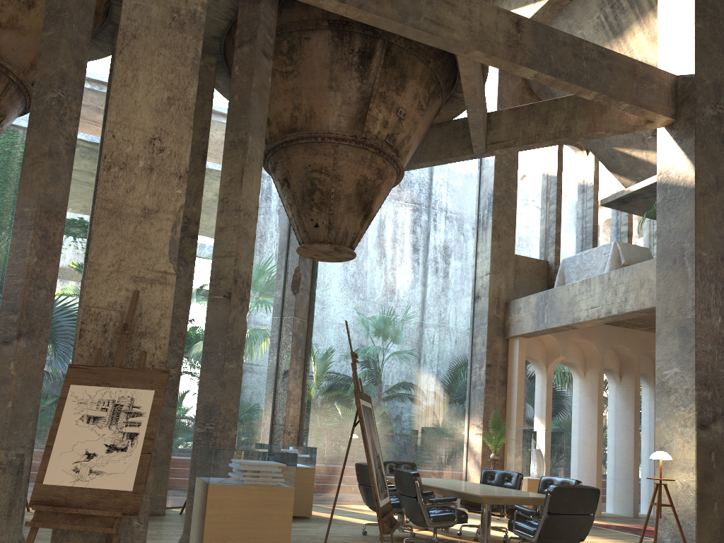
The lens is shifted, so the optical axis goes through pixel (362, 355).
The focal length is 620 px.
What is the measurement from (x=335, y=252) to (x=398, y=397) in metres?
43.6

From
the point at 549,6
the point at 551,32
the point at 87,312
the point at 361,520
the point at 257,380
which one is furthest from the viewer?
the point at 257,380

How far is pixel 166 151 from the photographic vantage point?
15.8ft

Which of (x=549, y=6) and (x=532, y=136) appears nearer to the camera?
(x=532, y=136)

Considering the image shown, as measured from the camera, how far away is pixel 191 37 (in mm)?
4983

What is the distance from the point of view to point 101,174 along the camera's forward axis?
462cm

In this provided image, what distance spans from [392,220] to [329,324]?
36.2 ft

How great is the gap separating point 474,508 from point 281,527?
353 centimetres

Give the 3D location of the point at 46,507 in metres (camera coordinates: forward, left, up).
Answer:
(3.79, 1.92, -0.93)

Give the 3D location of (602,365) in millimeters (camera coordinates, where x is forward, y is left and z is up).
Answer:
(12579, -4874, -210)

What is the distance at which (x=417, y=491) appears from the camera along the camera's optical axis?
6365 mm

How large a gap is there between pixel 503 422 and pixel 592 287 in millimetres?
3217

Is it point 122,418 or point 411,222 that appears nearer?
point 122,418

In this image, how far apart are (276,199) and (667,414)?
43193 millimetres

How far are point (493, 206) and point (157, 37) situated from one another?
8.57 meters

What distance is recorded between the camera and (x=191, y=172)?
331 inches

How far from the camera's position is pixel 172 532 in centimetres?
695

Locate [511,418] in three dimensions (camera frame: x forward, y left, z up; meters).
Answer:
(11.78, -2.83, -1.20)

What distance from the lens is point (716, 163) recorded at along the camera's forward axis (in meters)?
8.12

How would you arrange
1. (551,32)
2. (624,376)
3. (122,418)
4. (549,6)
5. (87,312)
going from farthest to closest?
(624,376) > (549,6) > (551,32) > (87,312) > (122,418)

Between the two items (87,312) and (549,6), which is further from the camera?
(549,6)

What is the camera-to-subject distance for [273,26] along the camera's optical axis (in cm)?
699

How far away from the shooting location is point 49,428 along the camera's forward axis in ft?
119
